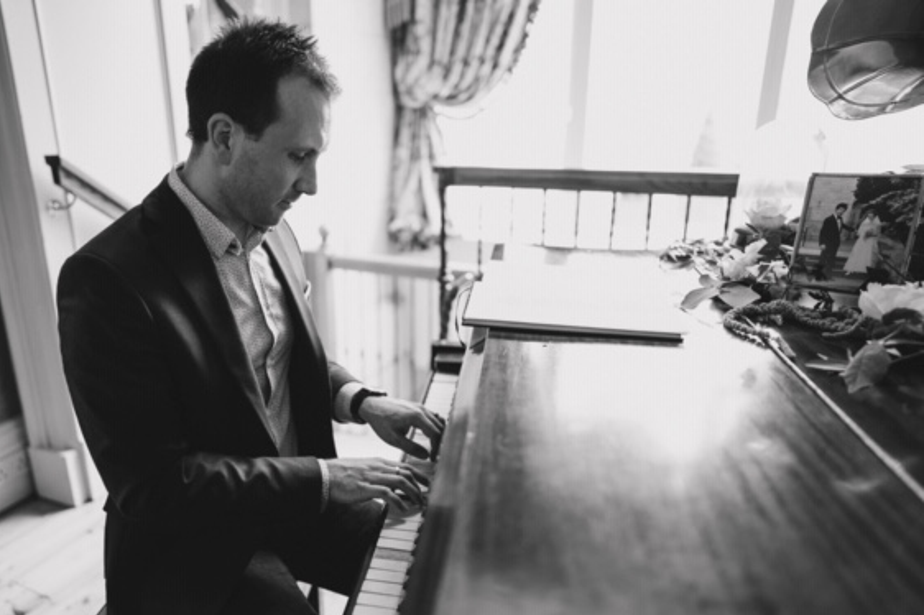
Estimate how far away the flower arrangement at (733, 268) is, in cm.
123.8
